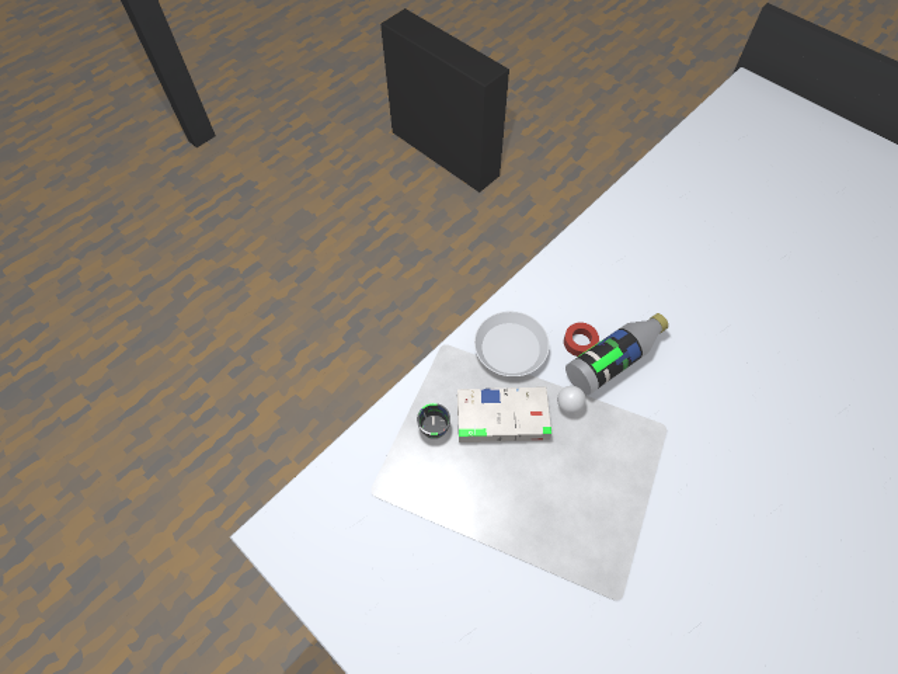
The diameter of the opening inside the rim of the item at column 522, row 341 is 0.116 metres.
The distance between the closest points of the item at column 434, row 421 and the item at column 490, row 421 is 0.012 metres.
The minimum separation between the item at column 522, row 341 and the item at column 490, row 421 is 0.021 metres.
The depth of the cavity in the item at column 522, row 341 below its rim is 0.016 metres.
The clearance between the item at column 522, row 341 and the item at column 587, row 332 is 0.029 metres.
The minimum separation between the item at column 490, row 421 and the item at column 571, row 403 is 0.015 metres.
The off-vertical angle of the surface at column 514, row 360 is 90°.
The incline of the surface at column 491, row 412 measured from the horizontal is 0°.
